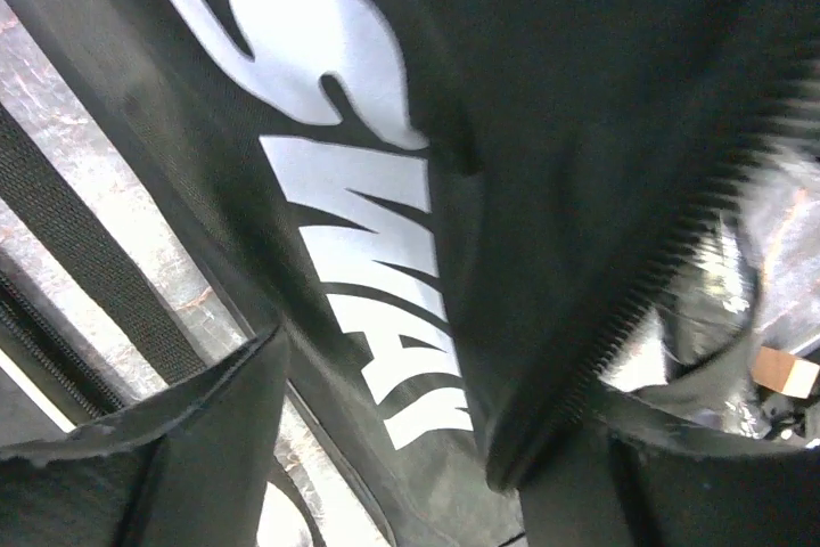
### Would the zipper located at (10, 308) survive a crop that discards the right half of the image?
Yes.

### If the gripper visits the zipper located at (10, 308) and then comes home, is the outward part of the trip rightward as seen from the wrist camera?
No.

